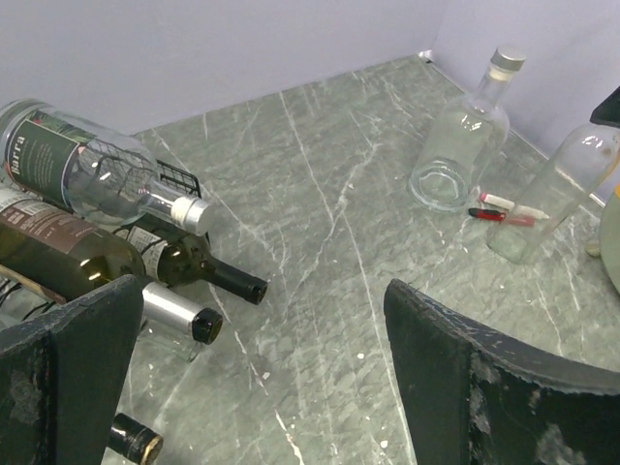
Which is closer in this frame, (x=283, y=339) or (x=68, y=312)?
(x=68, y=312)

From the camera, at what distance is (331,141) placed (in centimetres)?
70.5

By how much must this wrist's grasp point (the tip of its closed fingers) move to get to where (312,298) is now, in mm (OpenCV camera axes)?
(20, 65, 380)

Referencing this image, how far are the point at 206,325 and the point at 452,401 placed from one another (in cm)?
26.6

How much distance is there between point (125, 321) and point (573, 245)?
26.24 inches

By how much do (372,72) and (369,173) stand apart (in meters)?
0.284

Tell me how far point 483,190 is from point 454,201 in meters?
0.076

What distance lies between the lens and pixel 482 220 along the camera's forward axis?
640mm

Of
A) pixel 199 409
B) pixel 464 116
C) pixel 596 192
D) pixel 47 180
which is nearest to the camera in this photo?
pixel 47 180

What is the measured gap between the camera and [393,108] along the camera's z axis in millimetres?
778

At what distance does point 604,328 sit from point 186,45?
2.265 feet

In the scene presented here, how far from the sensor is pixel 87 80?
1.866ft

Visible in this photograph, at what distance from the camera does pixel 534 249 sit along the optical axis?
1.906ft

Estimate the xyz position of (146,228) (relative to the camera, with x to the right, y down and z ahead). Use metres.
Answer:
(-0.188, -0.005, 0.467)

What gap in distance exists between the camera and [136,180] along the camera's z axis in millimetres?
389

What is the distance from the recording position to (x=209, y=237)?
56.3 centimetres

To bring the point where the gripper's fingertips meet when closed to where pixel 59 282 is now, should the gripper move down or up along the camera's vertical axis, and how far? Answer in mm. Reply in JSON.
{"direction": "down", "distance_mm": 22}

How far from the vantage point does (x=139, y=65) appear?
1.957 feet

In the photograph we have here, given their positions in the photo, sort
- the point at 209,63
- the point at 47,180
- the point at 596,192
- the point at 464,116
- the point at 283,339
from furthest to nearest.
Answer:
1. the point at 596,192
2. the point at 209,63
3. the point at 464,116
4. the point at 283,339
5. the point at 47,180

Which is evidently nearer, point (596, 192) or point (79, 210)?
point (79, 210)

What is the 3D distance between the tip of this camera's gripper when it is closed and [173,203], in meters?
0.264

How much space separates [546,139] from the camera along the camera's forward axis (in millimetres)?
787

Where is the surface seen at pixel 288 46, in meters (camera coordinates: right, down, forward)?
(-0.038, -0.317, 0.715)

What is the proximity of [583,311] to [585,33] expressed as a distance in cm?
42.8

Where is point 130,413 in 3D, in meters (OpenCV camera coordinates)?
(-0.189, 0.190, 0.422)

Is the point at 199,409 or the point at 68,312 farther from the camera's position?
the point at 199,409

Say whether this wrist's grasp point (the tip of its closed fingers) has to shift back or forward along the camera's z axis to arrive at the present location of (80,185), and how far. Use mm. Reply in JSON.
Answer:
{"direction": "forward", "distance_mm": 222}
